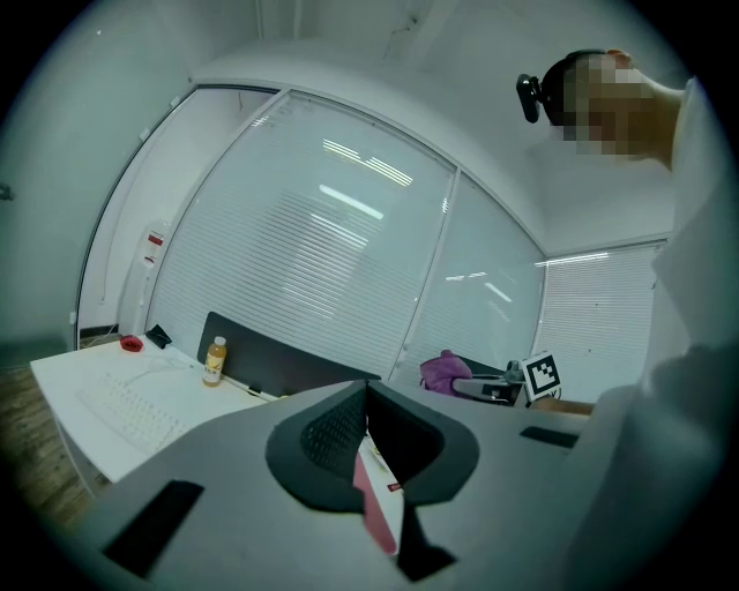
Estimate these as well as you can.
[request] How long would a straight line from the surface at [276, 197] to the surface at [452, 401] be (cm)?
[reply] Approximately 90.5 centimeters.
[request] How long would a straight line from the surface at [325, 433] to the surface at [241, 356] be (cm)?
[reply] Approximately 74.0 centimeters.
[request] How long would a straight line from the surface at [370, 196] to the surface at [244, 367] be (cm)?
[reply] Approximately 95.6 centimeters.
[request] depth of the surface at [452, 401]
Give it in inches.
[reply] Approximately 2.9 inches.
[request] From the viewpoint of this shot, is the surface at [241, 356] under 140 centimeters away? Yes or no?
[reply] Yes.
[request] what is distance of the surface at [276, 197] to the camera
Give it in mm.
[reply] Approximately 681 millimeters.
